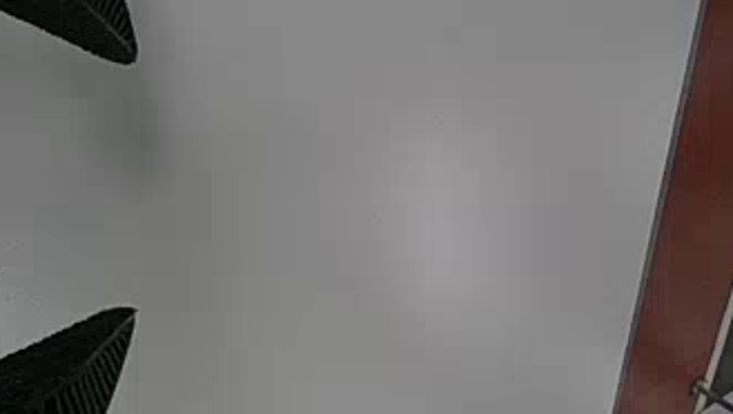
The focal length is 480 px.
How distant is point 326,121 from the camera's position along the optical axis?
240 millimetres

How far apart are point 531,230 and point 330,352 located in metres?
0.167

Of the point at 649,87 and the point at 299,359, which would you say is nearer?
the point at 299,359

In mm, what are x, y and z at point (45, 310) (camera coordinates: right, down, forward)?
(-142, 46, 203)

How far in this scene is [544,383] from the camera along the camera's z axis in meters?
0.446

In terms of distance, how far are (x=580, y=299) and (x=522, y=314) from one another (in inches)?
2.64

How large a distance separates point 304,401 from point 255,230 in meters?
0.128

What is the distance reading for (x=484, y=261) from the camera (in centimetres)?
34.3

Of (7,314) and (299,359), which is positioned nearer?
(7,314)

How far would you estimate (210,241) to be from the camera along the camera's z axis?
232 mm

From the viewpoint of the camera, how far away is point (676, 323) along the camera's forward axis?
8.226ft

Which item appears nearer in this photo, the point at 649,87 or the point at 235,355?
the point at 235,355

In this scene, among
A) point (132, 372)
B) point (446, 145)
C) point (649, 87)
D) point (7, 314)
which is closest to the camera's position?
point (7, 314)

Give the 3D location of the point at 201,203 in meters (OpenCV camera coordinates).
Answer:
(-0.078, -0.002, 0.223)

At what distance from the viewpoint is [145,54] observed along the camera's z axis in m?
0.187

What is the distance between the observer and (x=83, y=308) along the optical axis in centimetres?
21.2

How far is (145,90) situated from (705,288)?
296.3 cm

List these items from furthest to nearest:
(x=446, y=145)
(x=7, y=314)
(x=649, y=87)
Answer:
(x=649, y=87), (x=446, y=145), (x=7, y=314)

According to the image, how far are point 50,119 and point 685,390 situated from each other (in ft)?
11.321

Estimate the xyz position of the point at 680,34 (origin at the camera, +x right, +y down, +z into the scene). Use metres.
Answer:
(0.226, -0.125, 0.359)

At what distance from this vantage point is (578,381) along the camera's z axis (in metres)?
0.476

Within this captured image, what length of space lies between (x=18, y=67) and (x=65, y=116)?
23 mm

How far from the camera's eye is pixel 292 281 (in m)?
0.266
